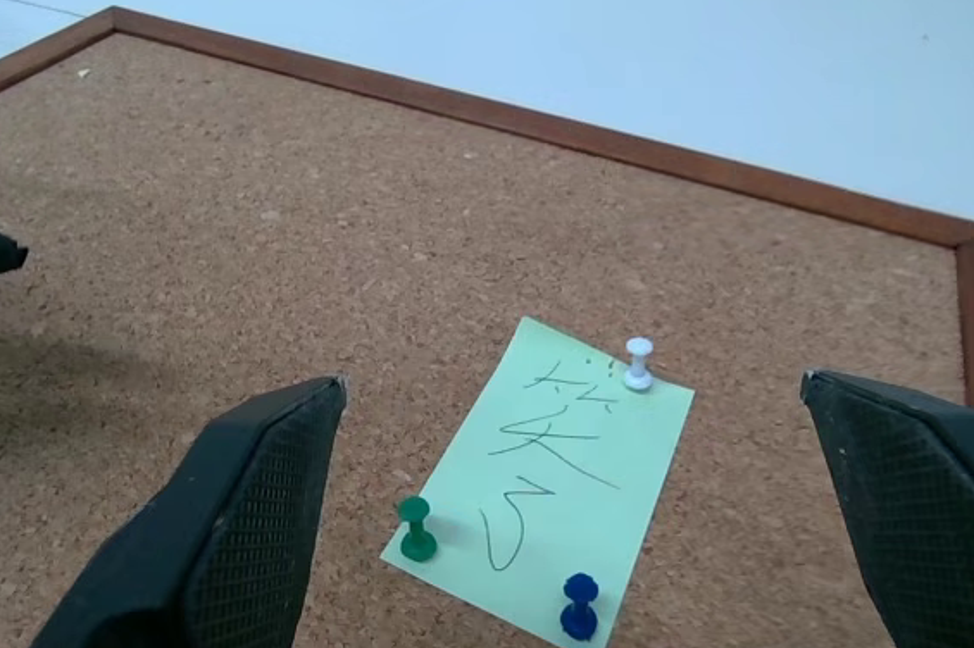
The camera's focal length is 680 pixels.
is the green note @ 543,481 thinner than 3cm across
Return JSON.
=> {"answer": false}
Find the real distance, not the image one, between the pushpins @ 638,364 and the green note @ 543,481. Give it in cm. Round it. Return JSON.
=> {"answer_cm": 4}
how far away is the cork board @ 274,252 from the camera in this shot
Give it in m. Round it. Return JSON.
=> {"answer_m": 0.21}
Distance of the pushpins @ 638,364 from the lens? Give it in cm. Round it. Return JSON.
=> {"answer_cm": 17}
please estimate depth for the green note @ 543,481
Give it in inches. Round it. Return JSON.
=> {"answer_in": 6}
